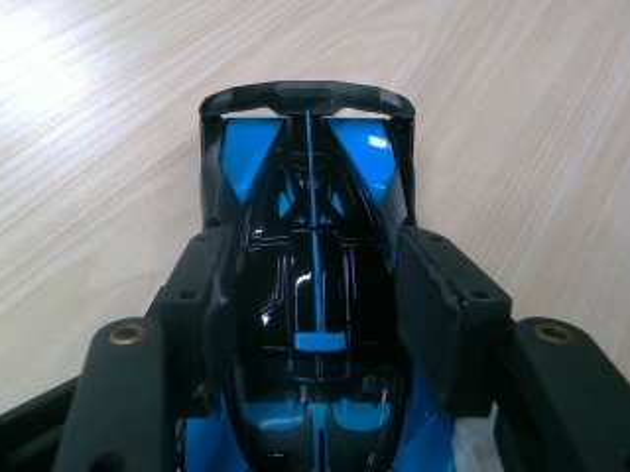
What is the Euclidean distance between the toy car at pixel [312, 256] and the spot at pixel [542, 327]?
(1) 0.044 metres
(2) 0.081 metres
1
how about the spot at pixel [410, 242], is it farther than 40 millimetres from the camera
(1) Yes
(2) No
1
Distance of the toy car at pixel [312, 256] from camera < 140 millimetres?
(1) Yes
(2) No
1
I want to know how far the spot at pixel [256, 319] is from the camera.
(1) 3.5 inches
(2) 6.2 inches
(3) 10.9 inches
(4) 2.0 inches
1
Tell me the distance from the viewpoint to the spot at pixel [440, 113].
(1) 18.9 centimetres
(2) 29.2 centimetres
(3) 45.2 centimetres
1
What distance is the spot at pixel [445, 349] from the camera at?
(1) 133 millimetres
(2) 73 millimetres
2
